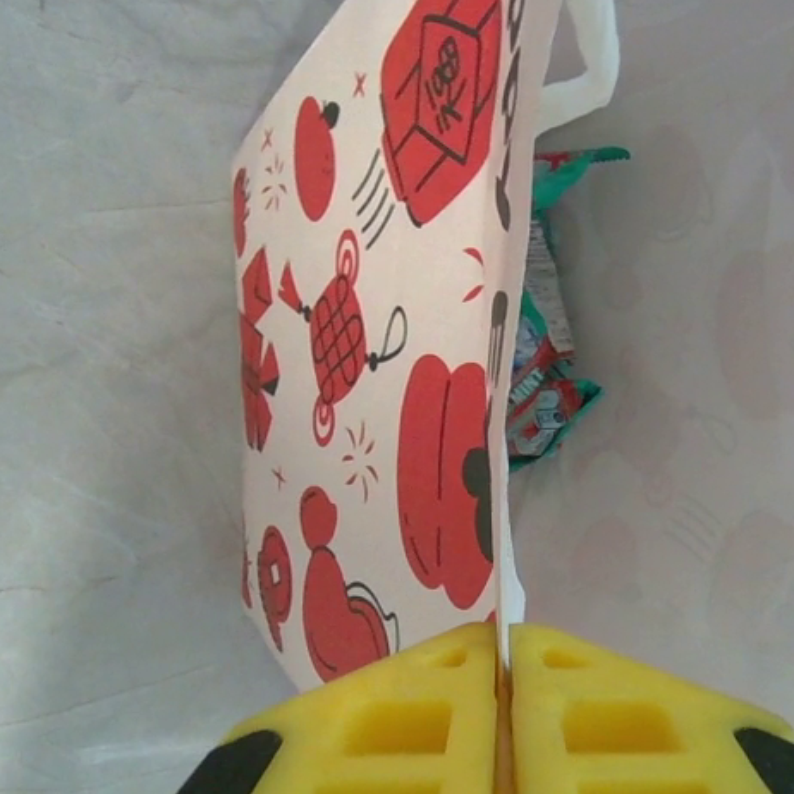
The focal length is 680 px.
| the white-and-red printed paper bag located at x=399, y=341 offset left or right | 2.1 centimetres left. |
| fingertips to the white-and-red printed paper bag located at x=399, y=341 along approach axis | 6.5 centimetres. |
